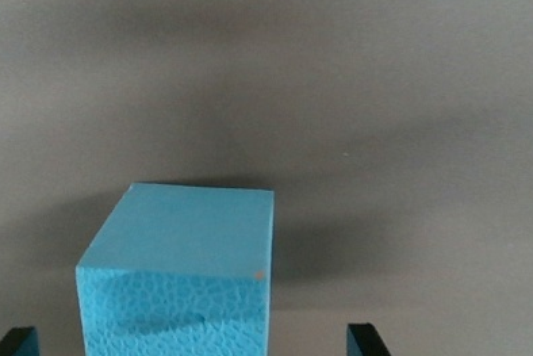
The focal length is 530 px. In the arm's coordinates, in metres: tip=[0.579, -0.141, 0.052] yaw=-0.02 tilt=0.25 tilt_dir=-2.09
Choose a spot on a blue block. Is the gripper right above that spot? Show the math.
Blue block: pixel (173, 278)
Where the gripper would land: (195, 330)
Offset right in the image ≈ -0.005 m
Offset up in the image ≈ 0.019 m
Image right, in the arm's axes = (cos(yaw), sin(yaw)) = (cos(-0.02), sin(-0.02)) = (1.000, -0.020)
Image up, in the arm's axes = (-sin(yaw), cos(yaw)) = (0.020, 1.000)
Move = offset right × image right + offset up × image up = -0.005 × (1.000, -0.020) + 0.019 × (0.020, 1.000) = (-0.005, 0.019) m
Goal = tip + move = (0.579, -0.141) + (-0.005, 0.019) = (0.574, -0.122) m
Length of the move = √((-0.005)² + 0.019²) = 0.01965 m
Lined up (within 0.02 m)? 0.01965 < 0.02, so yes
